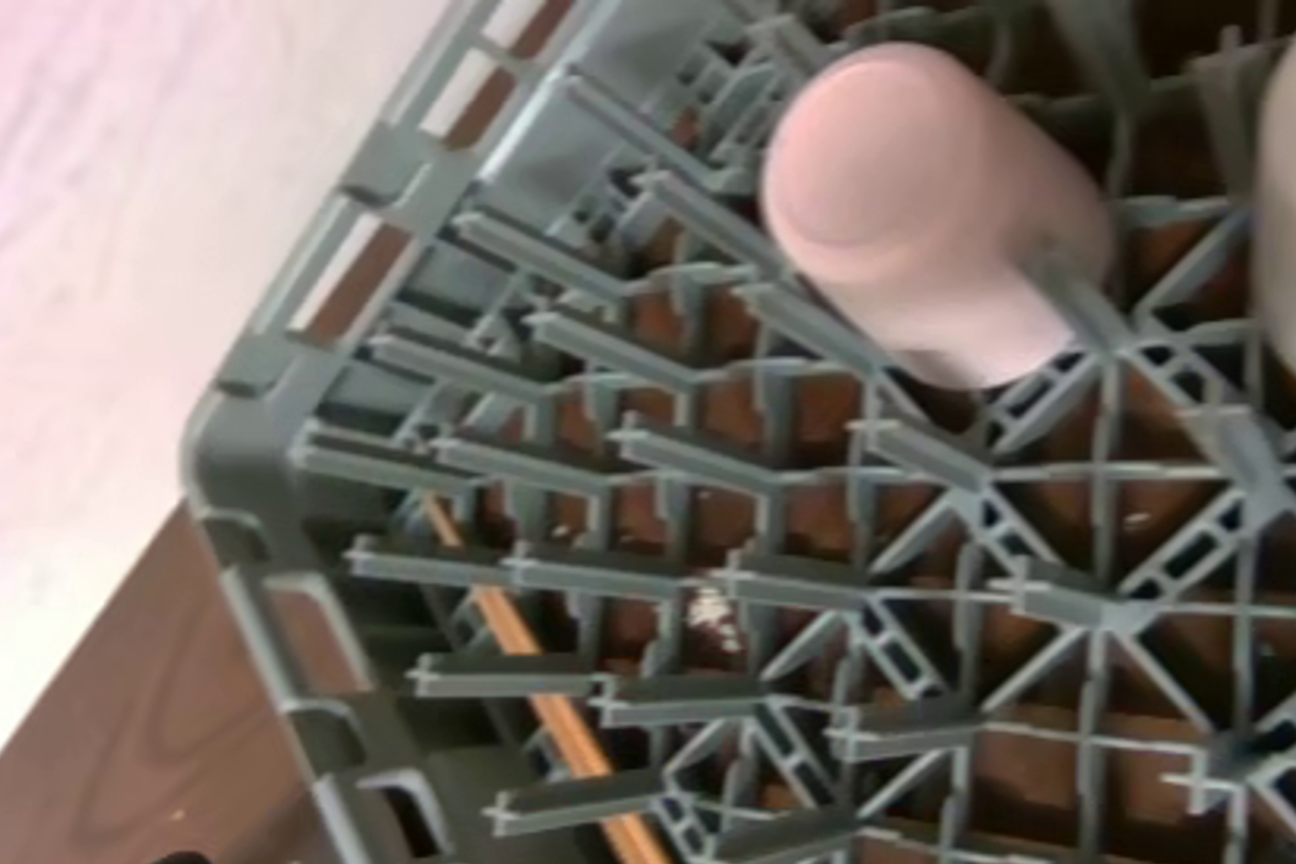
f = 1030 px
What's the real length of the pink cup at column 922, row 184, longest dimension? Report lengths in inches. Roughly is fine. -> about 4 in
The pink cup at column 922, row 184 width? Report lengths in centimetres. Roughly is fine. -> about 6 cm
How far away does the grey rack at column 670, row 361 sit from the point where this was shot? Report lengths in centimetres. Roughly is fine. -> about 37 cm
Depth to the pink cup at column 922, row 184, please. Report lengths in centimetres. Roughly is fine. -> about 23 cm
